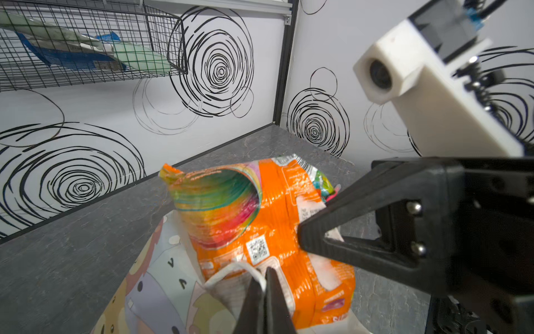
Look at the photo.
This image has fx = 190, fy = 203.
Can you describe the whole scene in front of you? A shiny orange packet with colourful printing is in the middle of the view, above a pale patterned bag or wrapper on a grey surface. A gripper finger reaches in from the right, and a wire basket holding some colourful items is at the upper left. The white walls behind are decorated with black swirling circles.
Distance, please: fingertips to the orange packet at (289, 231). Roughly 1.3 inches.
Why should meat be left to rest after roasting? Resting lets the juices settle back through the meat, so it stays moist when it is cut.
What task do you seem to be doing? I seem to be handling an orange packet, perhaps picking it up or putting it down.
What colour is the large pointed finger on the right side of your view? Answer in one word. Black
